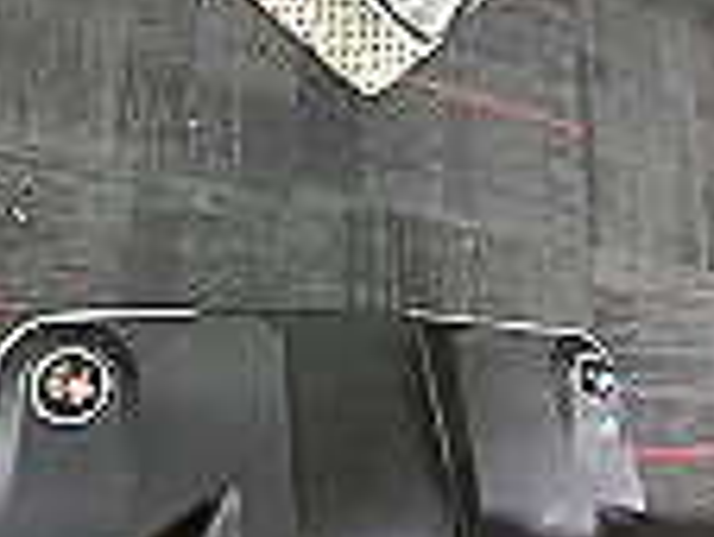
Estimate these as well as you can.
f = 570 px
the surface at (622, 217) distance to camera: 1207 millimetres
measured depth of the surface at (236, 344): 471 millimetres
range the surface at (255, 458) to the surface at (622, 217): 1010 millimetres
the surface at (344, 274) depth estimate: 857 millimetres
